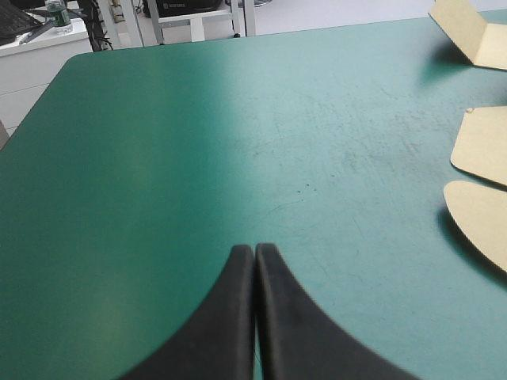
Does the extended centerline of the gripper come within 2 inches of the bare teal-green cover @ (198, 143)? Write 1 for yes and 0 for no.
Answer:
0
If the end effector travels 15 inches straight along where it's pointed, does it stop short of the box @ (486, 222)? Write 1 for yes and 0 for no.
Answer:
0
Compared with the jaws, is the box @ (486, 222) on the left or the right? Tell me briefly.
Answer:
Hmm, right.
What's the approach distance from the fingertips to the bare teal-green cover @ (198, 143)? Tell me briefly.
Answer:
Estimated 13.8 inches.
